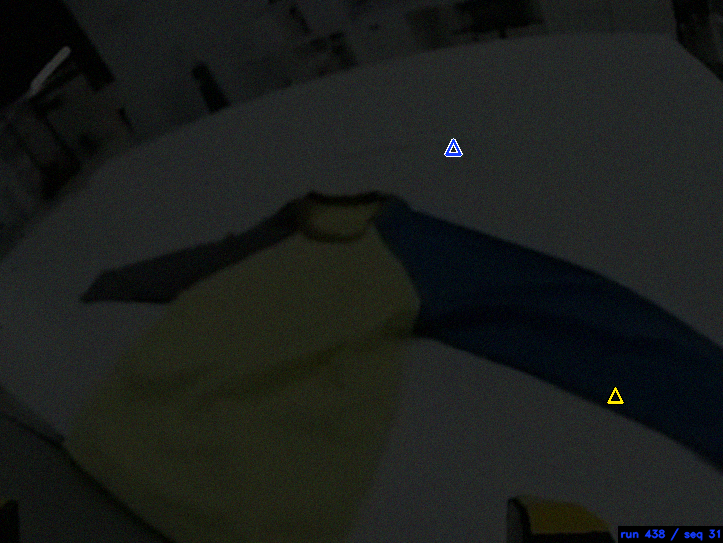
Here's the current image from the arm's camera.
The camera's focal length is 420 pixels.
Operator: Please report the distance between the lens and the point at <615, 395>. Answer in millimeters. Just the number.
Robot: 249
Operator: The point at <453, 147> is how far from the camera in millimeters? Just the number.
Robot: 592
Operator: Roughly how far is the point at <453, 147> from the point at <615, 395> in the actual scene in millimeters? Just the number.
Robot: 430
